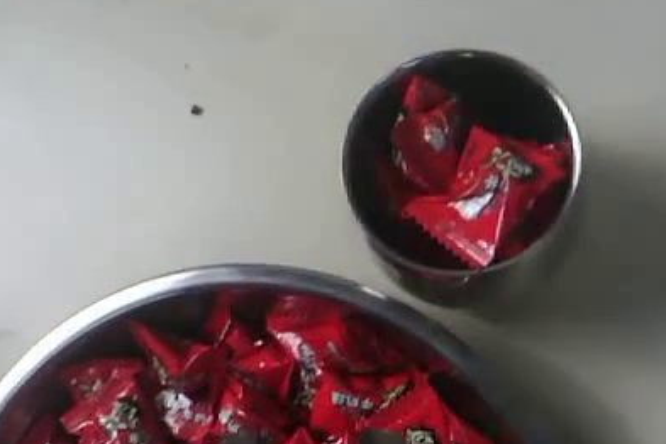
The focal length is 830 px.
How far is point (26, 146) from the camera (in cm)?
35.9
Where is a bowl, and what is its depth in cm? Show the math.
Location: (507, 97)
Edge pixels: (343, 177), (580, 177)
Apparent size = 580 - 343 = 237 px
True size ≈ 6.5 cm
Depth = focal length · true size / apparent size = 830 · 6.5 / 237 = 22.8 cm
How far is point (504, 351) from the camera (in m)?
0.295
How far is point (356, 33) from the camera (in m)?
0.329
